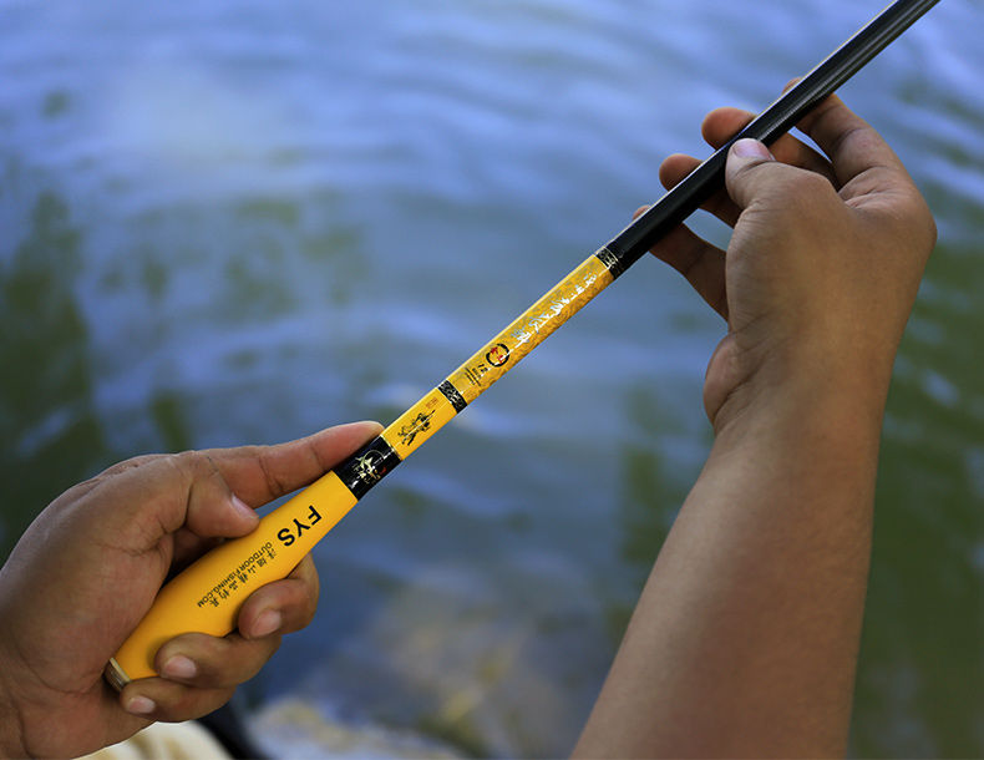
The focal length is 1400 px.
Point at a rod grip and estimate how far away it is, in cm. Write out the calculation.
Location: (231, 576)
Opposite edges: (106, 675), (345, 486)
Span in the image = sqrt((345 - 106)^2 + (675 - 486)^2) = 305 px
Physical span ≈ 12.5 cm
Depth = focal length * physical span / span in the image = 1400 * 12.5 / 305 = 57.4 cm
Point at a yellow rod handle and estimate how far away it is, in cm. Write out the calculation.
Location: (338, 487)
Opposite edges: (110, 678), (614, 263)
Span in the image = sqrt((614 - 110)^2 + (678 - 263)^2) = 653 px
Physical span ≈ 27.1 cm
Depth = focal length * physical span / span in the image = 1400 * 27.1 / 653 = 58.1 cm
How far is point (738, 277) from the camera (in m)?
0.588
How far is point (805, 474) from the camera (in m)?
0.527
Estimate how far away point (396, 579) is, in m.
0.765
